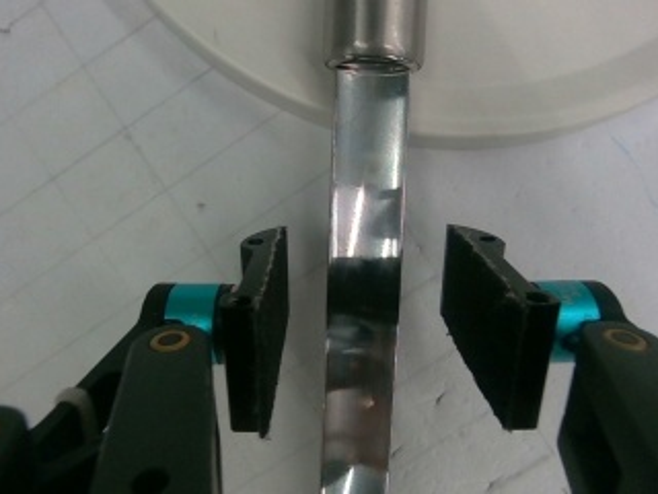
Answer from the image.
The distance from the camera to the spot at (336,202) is 0.084 metres.
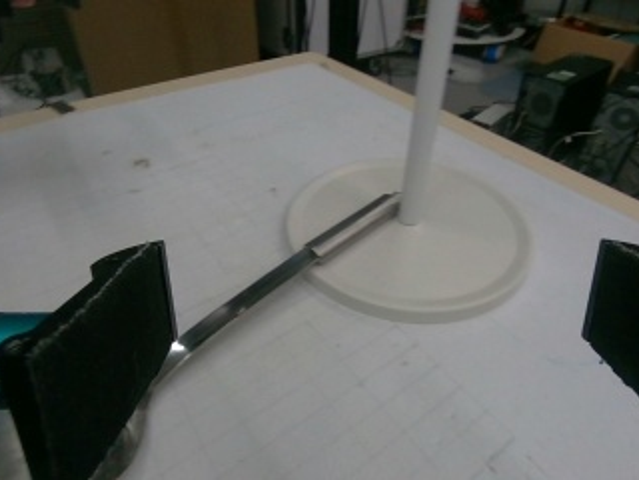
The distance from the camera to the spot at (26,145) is 0.509 metres.
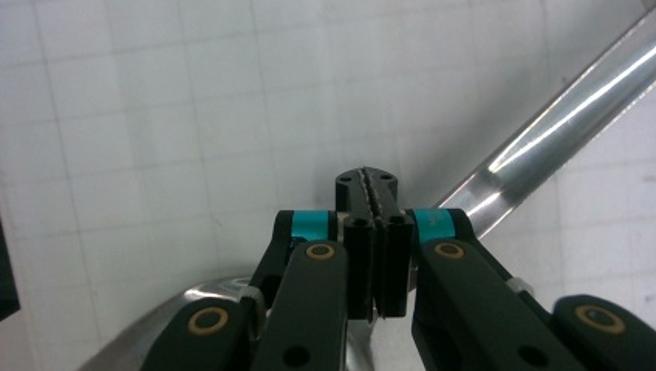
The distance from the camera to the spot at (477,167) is 0.106 metres.
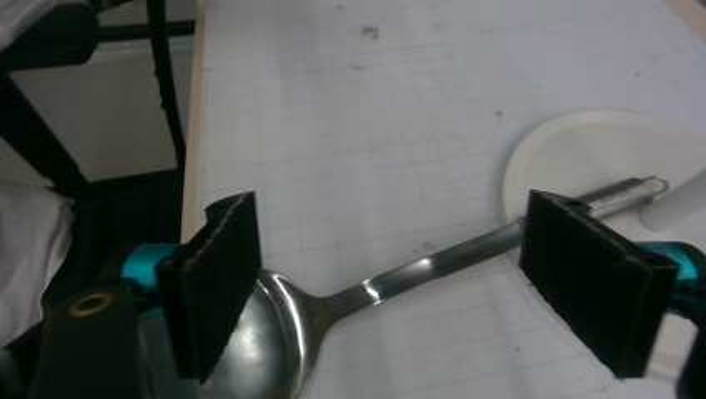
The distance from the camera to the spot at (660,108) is 0.322 metres.
